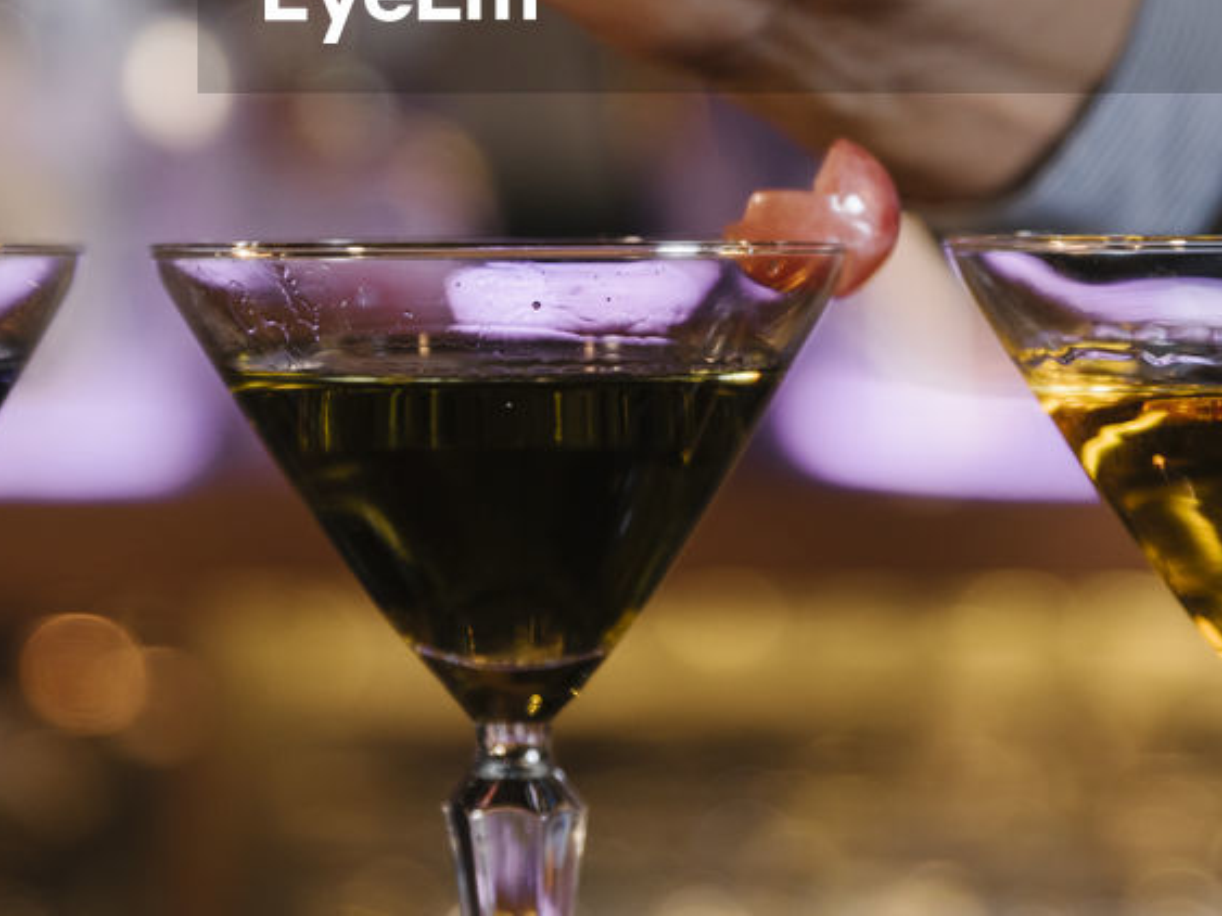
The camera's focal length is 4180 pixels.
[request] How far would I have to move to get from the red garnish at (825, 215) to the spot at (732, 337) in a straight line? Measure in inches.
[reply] 0.8 in.
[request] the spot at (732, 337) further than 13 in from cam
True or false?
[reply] True.
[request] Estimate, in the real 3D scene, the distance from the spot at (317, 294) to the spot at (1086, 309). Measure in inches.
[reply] 4.0 in.
